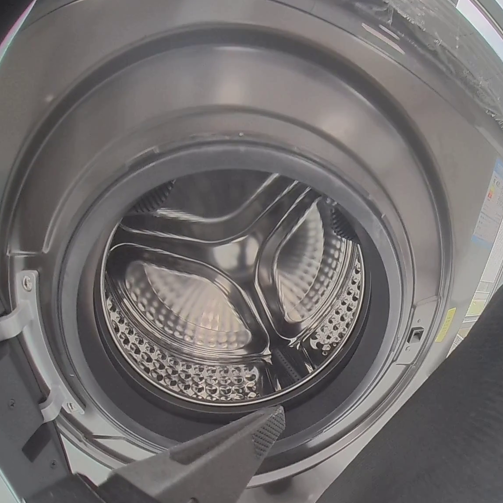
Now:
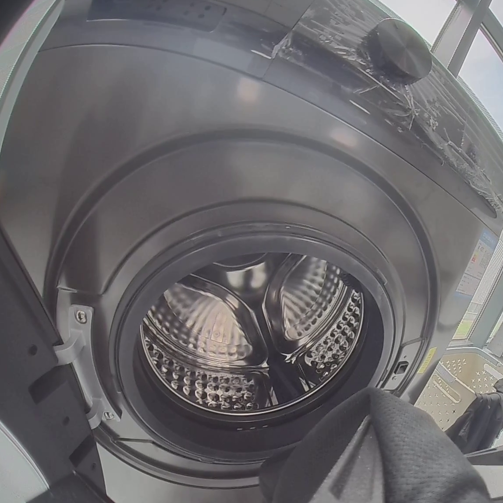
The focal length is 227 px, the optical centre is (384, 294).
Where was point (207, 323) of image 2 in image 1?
[199, 309]
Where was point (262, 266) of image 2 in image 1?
[253, 240]
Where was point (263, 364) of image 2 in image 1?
[265, 351]
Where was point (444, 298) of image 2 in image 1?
[459, 243]
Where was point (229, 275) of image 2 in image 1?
[217, 252]
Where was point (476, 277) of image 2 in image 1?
[494, 219]
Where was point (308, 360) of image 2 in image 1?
[313, 343]
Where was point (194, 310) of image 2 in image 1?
[182, 295]
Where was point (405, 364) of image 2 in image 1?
[420, 331]
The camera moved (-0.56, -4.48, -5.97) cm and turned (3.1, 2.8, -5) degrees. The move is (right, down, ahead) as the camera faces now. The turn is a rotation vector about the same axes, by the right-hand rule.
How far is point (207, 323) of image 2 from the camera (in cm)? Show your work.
Same point in image 1: (199, 309)
Lens distortion: too large to triangulate
Depth ≈ 40.8 cm
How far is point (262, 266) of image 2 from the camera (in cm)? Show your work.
Same point in image 1: (253, 240)
Lens distortion: too large to triangulate
Depth ≈ 42.6 cm
